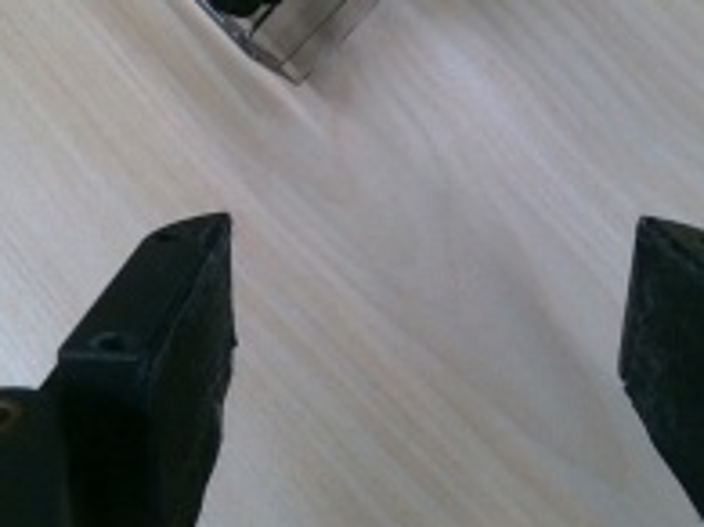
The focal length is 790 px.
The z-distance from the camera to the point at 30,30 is 211 mm.
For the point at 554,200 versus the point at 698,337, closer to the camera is the point at 698,337.
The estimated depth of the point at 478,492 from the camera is 192 mm.
